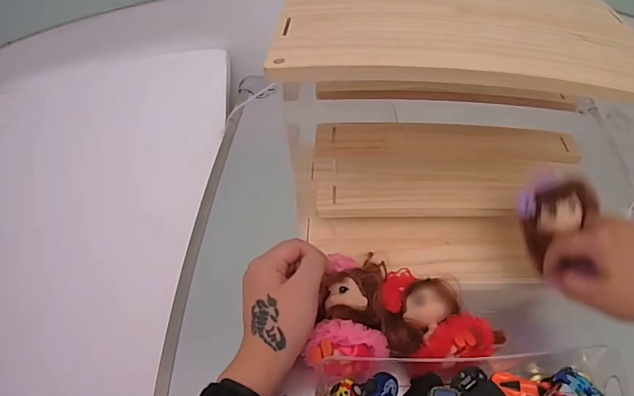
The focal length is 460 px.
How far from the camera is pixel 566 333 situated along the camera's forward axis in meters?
0.415

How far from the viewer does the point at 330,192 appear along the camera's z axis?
488 mm

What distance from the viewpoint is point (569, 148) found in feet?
1.573

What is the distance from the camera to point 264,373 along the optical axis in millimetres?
350

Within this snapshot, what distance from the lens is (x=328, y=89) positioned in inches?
19.19

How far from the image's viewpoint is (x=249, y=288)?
38.8 centimetres

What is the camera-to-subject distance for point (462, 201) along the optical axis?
482 millimetres

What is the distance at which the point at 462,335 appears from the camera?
354 millimetres

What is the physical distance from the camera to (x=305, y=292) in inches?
14.87
